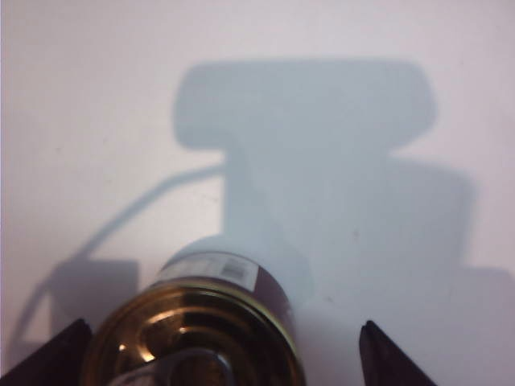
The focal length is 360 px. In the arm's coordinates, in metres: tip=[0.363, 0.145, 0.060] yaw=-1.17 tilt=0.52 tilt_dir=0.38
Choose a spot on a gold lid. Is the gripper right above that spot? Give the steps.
Gold lid: at (236, 343)
Where the gripper would land: (227, 334)
Error right in the picture ~ 0.003 m
Error up in the picture ~ -0.001 m
Picture right, in the arm's axes = (cos(yaw), sin(yaw)) = (cos(-1.17), sin(-1.17)) = (0.390, -0.921)
Picture up, in the arm's axes = (-sin(yaw), cos(yaw)) = (0.921, 0.390)
Move = error right * picture right + error up * picture up = 0.003 * (0.390, -0.921) + (-0.001) * (0.921, 0.390) = (0.000, -0.003) m
New position = tip + move = (0.363, 0.145) + (0.000, -0.003) = (0.363, 0.142) m
Length of the move = sqrt(0.000**2 + (-0.003)**2) = 0.003 m
Lined up (within 0.02 m)? 0.003 < 0.02, so yes
